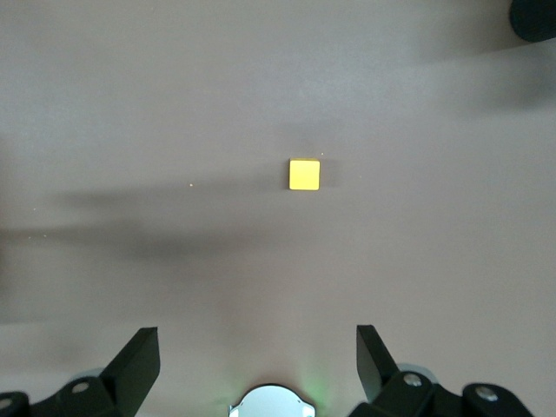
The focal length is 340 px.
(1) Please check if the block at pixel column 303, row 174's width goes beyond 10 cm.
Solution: No.
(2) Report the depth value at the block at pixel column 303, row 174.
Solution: 57.2 cm.
